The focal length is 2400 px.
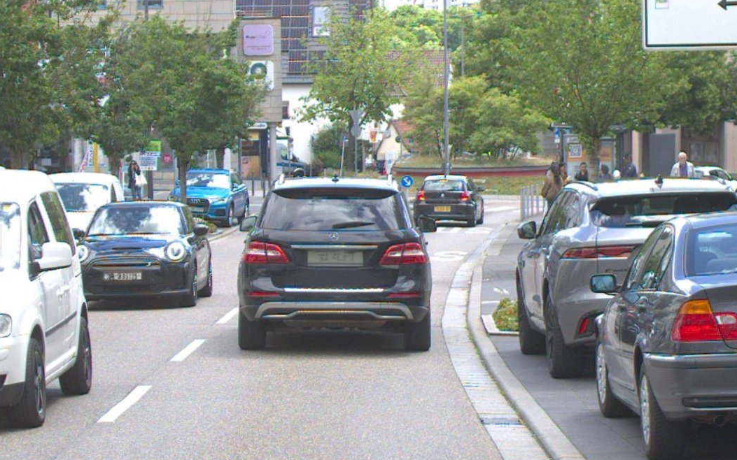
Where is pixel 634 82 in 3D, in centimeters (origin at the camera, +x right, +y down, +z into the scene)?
(421, -233, 3815)

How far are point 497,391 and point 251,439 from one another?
4489 mm

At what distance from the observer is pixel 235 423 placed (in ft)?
54.3

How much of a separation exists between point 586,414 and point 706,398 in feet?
12.3

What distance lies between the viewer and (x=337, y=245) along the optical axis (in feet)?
74.5

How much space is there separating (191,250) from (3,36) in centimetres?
699

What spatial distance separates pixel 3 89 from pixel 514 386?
61.2 feet

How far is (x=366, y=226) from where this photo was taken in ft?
74.8

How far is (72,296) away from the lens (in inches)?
682

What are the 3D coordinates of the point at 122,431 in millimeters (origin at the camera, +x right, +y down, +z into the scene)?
(-1633, 1332, 15890)

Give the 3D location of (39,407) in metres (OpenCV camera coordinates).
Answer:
(-2.27, 1.22, 16.53)

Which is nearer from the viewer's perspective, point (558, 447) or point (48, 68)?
point (558, 447)

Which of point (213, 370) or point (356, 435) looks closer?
point (356, 435)

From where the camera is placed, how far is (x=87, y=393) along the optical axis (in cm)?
1903

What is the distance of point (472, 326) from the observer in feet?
91.0

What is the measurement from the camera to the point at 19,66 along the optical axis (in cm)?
3754

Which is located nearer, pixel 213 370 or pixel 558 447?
pixel 558 447

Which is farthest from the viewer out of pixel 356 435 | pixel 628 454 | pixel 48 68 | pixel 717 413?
pixel 48 68

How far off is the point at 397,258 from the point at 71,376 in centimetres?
641

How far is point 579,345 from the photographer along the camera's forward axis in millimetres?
19910

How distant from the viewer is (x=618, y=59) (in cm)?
3874

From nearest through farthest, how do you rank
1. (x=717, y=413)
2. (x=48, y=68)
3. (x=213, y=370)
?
(x=717, y=413)
(x=213, y=370)
(x=48, y=68)

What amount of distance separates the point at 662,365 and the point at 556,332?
846 centimetres
